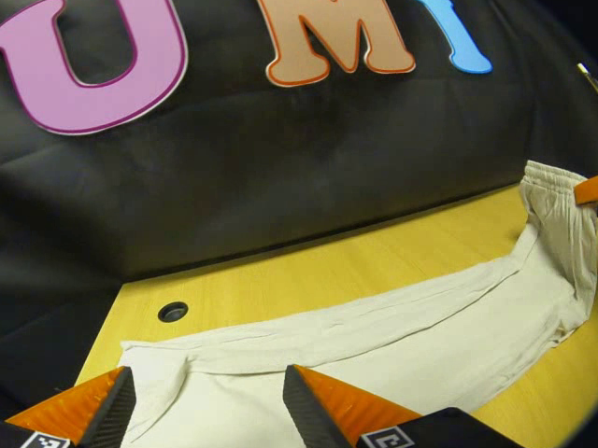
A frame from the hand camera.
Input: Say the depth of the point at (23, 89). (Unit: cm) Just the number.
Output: 25.2
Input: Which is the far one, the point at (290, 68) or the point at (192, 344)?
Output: point at (290, 68)
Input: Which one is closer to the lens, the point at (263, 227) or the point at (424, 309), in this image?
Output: point at (424, 309)
